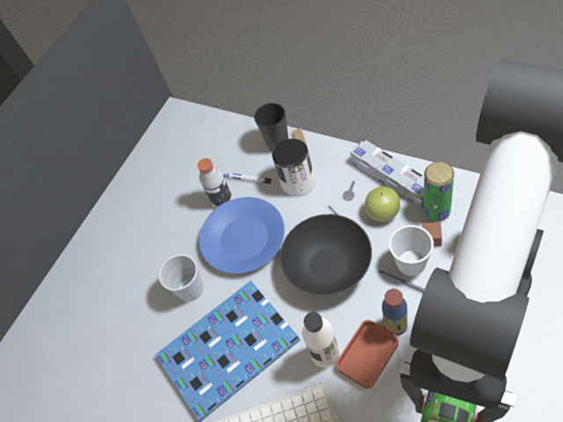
From where the picture was taken, the cup seen at <181, 276> is about 47.0 in away.
From where the picture was taken, the bottle seen at <320, 340> is about 37.8 in away.
From where the picture was taken, the surface at <306, 270> is about 45.8 in away.
From where the picture was taken, the surface at <267, 91> is about 89.8 in away.
